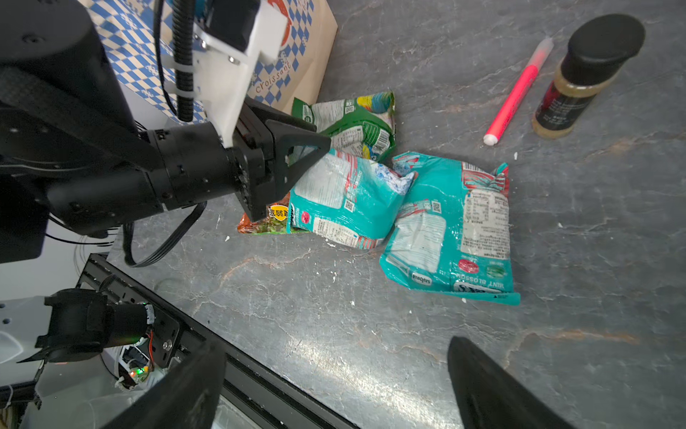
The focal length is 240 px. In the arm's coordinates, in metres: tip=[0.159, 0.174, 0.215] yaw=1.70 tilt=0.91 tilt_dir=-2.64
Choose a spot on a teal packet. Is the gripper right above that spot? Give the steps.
Teal packet: pixel (446, 254)
Going straight down, the gripper lands at: (410, 322)
Offset right in the picture ≈ 0.048 m
Offset up in the picture ≈ 0.063 m
Picture right, in the arm's axes = (cos(yaw), sin(yaw)) = (cos(1.70), sin(1.70)) = (-0.129, 0.992)
Picture up, in the arm's axes = (-sin(yaw), cos(yaw)) = (-0.992, -0.129)
Move = offset right * picture right + offset up * picture up = 0.048 * (-0.129, 0.992) + 0.063 * (-0.992, -0.129) = (-0.069, 0.039) m
Target = tip + move = (0.159, 0.174) + (-0.069, 0.039) = (0.090, 0.213) m
Distance to move = sqrt((-0.069)^2 + 0.039^2) = 0.079 m
Lined up (within 0.02 m)? 0.079 >= 0.02, so no
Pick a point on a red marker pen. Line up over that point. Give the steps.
Red marker pen: pixel (530, 73)
Going straight down, the gripper lands at: (410, 322)
Offset right in the picture ≈ 0.167 m
Offset up in the picture ≈ 0.252 m
Picture right, in the arm's axes = (cos(yaw), sin(yaw)) = (cos(1.70), sin(1.70)) = (-0.129, 0.992)
Picture up, in the arm's axes = (-sin(yaw), cos(yaw)) = (-0.992, -0.129)
Move = offset right * picture right + offset up * picture up = 0.167 * (-0.129, 0.992) + 0.252 * (-0.992, -0.129) = (-0.272, 0.133) m
Target = tip + move = (0.159, 0.174) + (-0.272, 0.133) = (-0.113, 0.307) m
Distance to move = sqrt((-0.272)^2 + 0.133^2) = 0.303 m
Lined up before moving (within 0.02 m)? 0.303 >= 0.02, so no
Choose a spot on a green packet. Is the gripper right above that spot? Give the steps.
Green packet: pixel (358, 121)
Going straight down, the gripper lands at: (410, 322)
Offset right in the picture ≈ -0.029 m
Offset up in the picture ≈ 0.222 m
Picture right, in the arm's axes = (cos(yaw), sin(yaw)) = (cos(1.70), sin(1.70)) = (-0.129, 0.992)
Picture up, in the arm's axes = (-sin(yaw), cos(yaw)) = (-0.992, -0.129)
Move = offset right * picture right + offset up * picture up = -0.029 * (-0.129, 0.992) + 0.222 * (-0.992, -0.129) = (-0.216, -0.057) m
Target = tip + move = (0.159, 0.174) + (-0.216, -0.057) = (-0.057, 0.117) m
Distance to move = sqrt((-0.216)^2 + (-0.057)^2) = 0.223 m
Lined up (within 0.02 m)? 0.223 >= 0.02, so no
